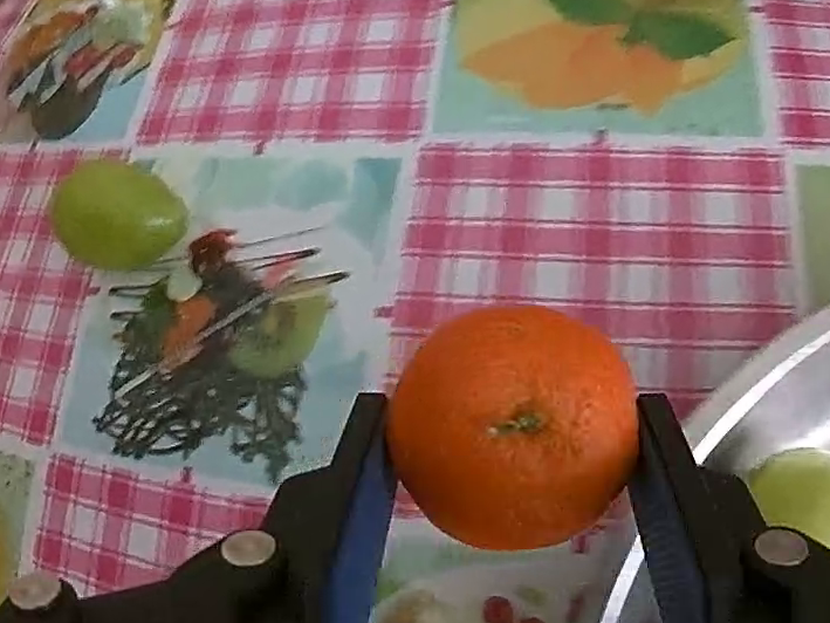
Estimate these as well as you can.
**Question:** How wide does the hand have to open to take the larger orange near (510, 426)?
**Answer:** 3.7 cm

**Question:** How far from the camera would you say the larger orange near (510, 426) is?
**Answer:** 9.6 cm

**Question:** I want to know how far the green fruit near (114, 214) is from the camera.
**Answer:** 21.2 cm

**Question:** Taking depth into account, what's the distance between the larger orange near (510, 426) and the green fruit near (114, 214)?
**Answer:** 17.8 cm

